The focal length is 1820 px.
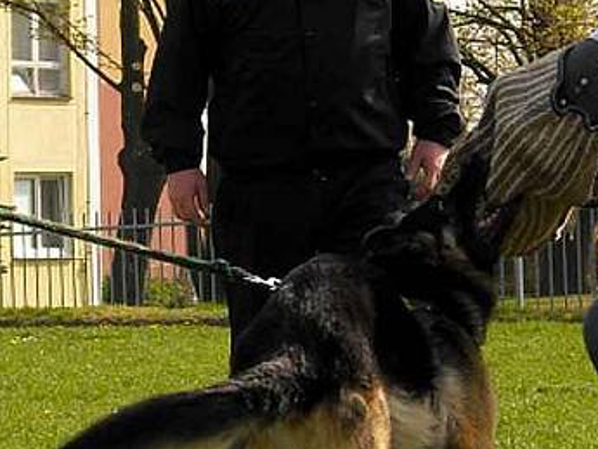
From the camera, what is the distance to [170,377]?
1321 centimetres

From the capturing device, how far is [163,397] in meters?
4.33

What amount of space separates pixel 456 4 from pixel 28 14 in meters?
6.83

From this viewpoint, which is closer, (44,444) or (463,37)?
(44,444)

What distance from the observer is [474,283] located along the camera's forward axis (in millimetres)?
5216

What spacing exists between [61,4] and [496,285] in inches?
951

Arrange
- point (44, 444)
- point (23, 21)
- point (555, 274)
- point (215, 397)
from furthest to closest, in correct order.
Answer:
point (23, 21) → point (555, 274) → point (44, 444) → point (215, 397)

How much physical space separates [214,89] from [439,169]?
2.65ft

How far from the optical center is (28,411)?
36.5 feet

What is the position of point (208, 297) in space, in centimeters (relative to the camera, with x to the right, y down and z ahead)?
(-119, 96, 2421)

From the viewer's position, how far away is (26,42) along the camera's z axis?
37.9 metres

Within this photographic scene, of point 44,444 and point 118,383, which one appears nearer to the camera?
point 44,444

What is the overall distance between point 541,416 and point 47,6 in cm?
1964

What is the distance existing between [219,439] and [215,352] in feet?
35.2

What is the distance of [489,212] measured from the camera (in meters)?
5.13

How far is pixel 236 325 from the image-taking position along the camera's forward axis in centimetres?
598

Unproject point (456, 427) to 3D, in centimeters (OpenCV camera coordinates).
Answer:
(43, 55, 498)

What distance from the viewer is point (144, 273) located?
23.7m

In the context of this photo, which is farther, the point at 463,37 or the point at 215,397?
the point at 463,37

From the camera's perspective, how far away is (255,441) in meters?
4.67

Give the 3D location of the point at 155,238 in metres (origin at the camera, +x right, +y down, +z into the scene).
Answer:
(-1.87, 0.18, 23.70)

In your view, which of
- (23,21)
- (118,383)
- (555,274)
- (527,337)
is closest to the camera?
(118,383)

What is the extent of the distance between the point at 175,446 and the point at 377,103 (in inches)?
69.8
